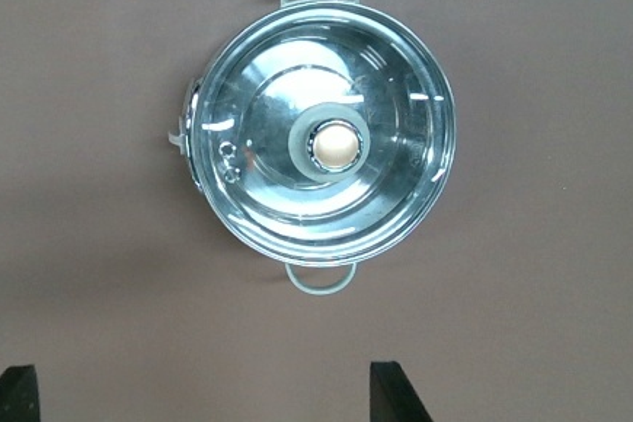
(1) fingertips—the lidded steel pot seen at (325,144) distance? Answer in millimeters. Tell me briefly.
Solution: The lidded steel pot seen at (325,144) sits 314 millimeters from the gripper's fingertips.
